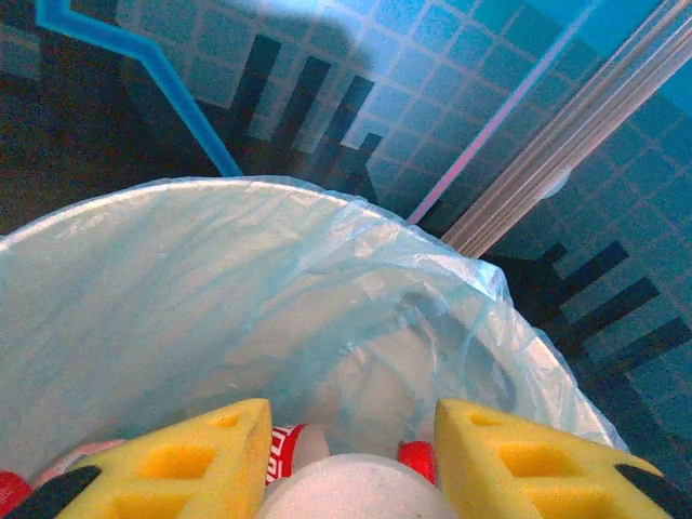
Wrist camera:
### Not the pixel distance, the real one: how far is the spot at pixel (83, 57) from the spot at pixel (517, 140) (cm)? Just the number.
39.8

### Looking at this photo, what's the depth of the spot at pixel (478, 102) (cm)? Just the number.
40.1

### How far is the spot at pixel (83, 57) from where the picture was taken (cm)? Just the number.
29.1

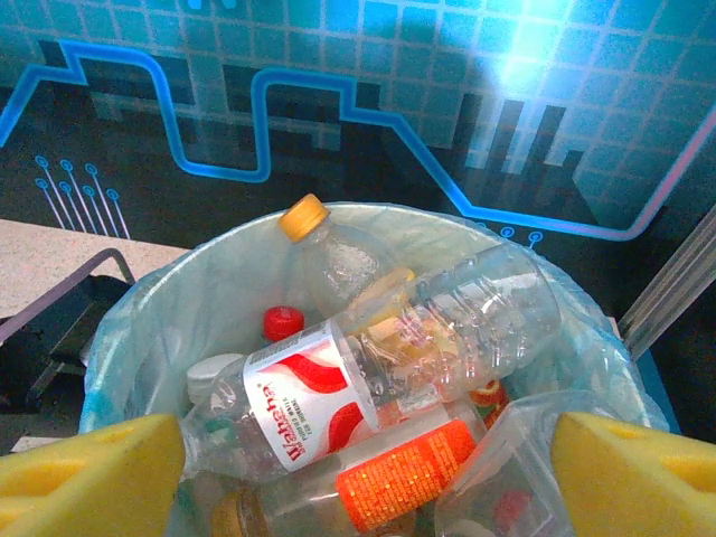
### Not the pixel distance, the real one: how far is the spot at pixel (659, 217) from the spot at pixel (328, 431) (cm)? Just the number.
50.6

### Looking at this photo, what's the depth of the spot at pixel (427, 509) (cm)? Just the number.
23.6

### How far is the spot at pixel (328, 431) from where the picture was taken (cm)? Just the number.
20.7

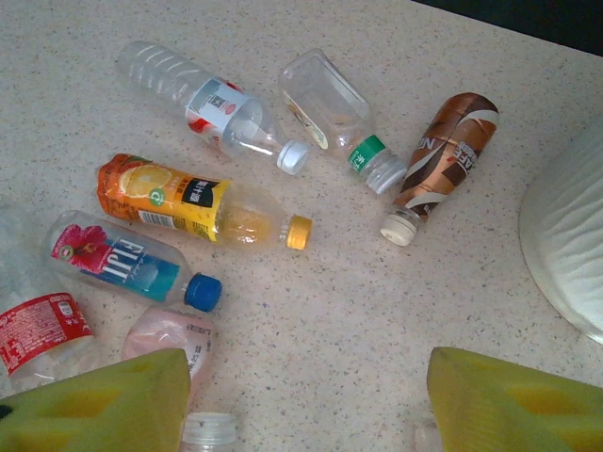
### Not the pixel distance, the real one: how far is the spot at pixel (448, 103) from the spot at pixel (516, 174) (cm)? Just the number.
11.5

### Looking at this photo, what's the depth of the spot at pixel (346, 222) (cm)? Just the number.
38.4

### How far is the spot at pixel (315, 80) from where the picture was taken (cm)? Just the number.
38.0

